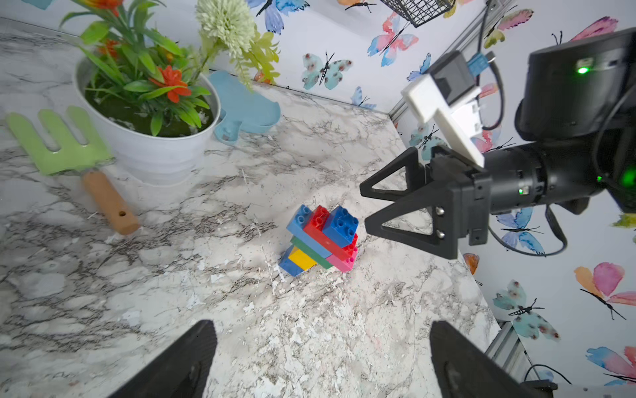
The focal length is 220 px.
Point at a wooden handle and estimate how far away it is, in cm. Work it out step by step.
Position in the image: (124, 223)
Edge pixels: (88, 171), (131, 232)
Size in pixels = √((131 - 88)² + (232 - 171)²) = 75 px
Physical size ≈ 8.5 cm
Depth = focal length × physical size / size in pixels = 220 × 8.5 / 75 = 24.9 cm
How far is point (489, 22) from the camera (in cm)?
63.3
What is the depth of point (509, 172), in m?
0.178
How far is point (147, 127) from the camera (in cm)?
23.6
